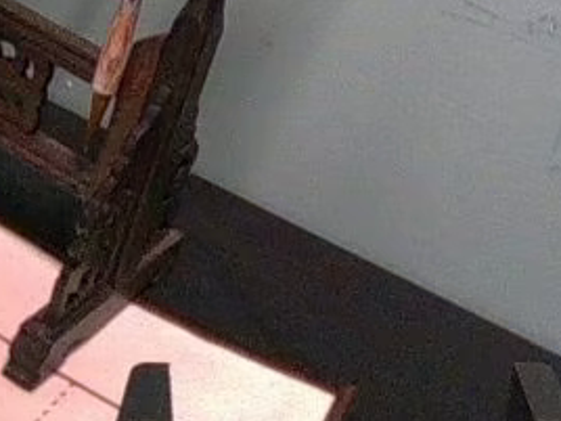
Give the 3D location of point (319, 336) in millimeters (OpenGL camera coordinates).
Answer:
(18, -56, -377)

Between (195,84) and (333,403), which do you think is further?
(333,403)

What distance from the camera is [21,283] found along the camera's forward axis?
13.36 inches

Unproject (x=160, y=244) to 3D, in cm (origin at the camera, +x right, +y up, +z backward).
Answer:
(-5.1, -1.4, -35.3)

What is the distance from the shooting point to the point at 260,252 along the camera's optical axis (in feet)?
1.356

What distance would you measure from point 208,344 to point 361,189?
0.126 metres

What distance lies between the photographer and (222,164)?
44.6 centimetres

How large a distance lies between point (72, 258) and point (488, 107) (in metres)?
0.210

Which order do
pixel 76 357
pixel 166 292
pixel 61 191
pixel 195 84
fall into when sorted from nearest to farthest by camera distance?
1. pixel 195 84
2. pixel 76 357
3. pixel 166 292
4. pixel 61 191

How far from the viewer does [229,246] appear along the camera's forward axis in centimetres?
41.0

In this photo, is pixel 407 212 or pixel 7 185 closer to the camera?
pixel 7 185

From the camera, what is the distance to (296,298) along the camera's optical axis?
1.289 feet

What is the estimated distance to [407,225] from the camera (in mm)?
427

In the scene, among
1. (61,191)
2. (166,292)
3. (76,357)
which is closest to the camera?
(76,357)

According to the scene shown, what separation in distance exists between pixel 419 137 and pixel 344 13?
0.235 ft

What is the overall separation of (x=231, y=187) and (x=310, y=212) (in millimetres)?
46

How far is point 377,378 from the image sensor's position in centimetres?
36.5

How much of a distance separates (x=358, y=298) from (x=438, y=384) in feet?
0.190

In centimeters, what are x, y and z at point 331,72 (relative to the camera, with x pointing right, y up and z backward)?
(2.6, 6.9, -40.8)

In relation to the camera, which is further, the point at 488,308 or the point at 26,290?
the point at 488,308

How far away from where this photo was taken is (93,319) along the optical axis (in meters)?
0.319

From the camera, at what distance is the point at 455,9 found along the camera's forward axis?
0.378 meters

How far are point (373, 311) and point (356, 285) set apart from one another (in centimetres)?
1.9
